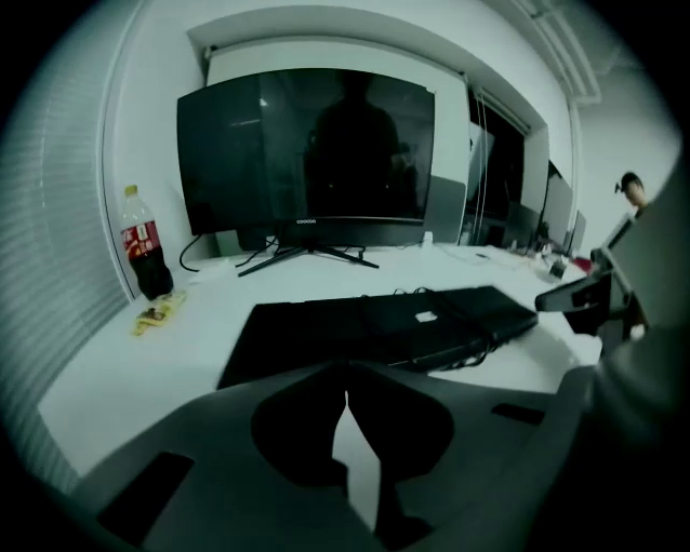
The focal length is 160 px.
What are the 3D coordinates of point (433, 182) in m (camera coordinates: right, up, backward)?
(0.298, 0.319, -0.470)

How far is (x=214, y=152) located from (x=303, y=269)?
35.0 centimetres

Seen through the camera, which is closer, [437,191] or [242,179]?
[242,179]

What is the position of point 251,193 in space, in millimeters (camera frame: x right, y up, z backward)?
(-213, 189, -321)

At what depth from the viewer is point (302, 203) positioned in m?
0.35

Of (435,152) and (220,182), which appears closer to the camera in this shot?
(220,182)

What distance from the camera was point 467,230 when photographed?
90.3cm

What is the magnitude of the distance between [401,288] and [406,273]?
0.08 m

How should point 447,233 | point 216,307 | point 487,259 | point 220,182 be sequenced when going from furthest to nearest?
point 447,233
point 487,259
point 220,182
point 216,307

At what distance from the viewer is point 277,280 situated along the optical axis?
335 millimetres

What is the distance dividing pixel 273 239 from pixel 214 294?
24.9 centimetres

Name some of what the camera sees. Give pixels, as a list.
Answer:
- keyboard [377,330]

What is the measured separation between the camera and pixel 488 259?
0.49 meters

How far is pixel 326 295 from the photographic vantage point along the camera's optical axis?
0.29m

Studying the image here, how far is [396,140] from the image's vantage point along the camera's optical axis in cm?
30.1

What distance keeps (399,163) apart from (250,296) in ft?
1.42

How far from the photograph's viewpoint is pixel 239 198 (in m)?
0.32

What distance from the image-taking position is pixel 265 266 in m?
0.40
